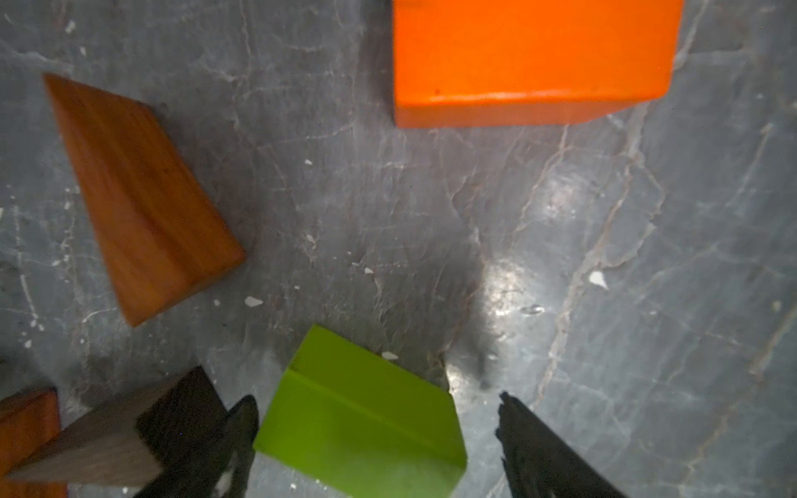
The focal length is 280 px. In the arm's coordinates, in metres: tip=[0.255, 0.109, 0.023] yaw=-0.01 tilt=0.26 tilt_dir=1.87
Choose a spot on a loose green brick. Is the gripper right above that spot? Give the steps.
Loose green brick: pixel (358, 426)
Going straight down, the gripper lands at: (385, 408)
Error right in the image ≈ -0.007 m
Error up in the image ≈ 0.003 m
Image right, in the arm's axes = (cos(yaw), sin(yaw)) = (cos(-0.01), sin(-0.01)) = (1.000, -0.010)
Image up, in the arm's axes = (-sin(yaw), cos(yaw)) = (0.010, 1.000)
Move = error right · image right + error up · image up = -0.007 · (1.000, -0.010) + 0.003 · (0.010, 1.000) = (-0.007, 0.003) m
Target = tip + move = (0.255, 0.109) + (-0.007, 0.003) = (0.248, 0.112) m
Length of the move = √((-0.007)² + 0.003²) = 0.008 m
Lined up (within 0.02 m)? 0.008 < 0.02, so yes
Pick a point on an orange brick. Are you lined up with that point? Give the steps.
Orange brick: pixel (530, 61)
Going straight down, the gripper lands at: (385, 408)
Error right in the image ≈ 0.033 m
Error up in the image ≈ 0.095 m
Image right, in the arm's axes = (cos(yaw), sin(yaw)) = (cos(-0.01), sin(-0.01)) = (1.000, -0.010)
Image up, in the arm's axes = (-sin(yaw), cos(yaw)) = (0.010, 1.000)
Move = error right · image right + error up · image up = 0.033 · (1.000, -0.010) + 0.095 · (0.010, 1.000) = (0.034, 0.095) m
Target = tip + move = (0.255, 0.109) + (0.034, 0.095) = (0.289, 0.204) m
Length of the move = √(0.034² + 0.095²) = 0.101 m
Lined up (within 0.02 m)? 0.101 ≥ 0.02, so no
